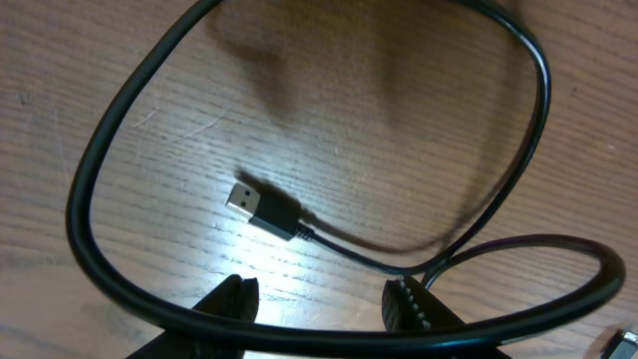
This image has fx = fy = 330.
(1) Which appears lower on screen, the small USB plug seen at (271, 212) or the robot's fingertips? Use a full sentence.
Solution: In the image, the robot's fingertips appear lower than the small USB plug seen at (271, 212).
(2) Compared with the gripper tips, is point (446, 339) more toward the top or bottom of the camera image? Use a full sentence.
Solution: Point (446, 339) is nearer the bottom of the camera image than the gripper tips.
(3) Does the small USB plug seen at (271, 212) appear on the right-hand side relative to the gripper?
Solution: No.
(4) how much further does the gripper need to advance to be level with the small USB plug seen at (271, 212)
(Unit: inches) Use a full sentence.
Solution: Along the gripper's pointing direction, the small USB plug seen at (271, 212) lies ahead of the fingertips by 2.1 inches.
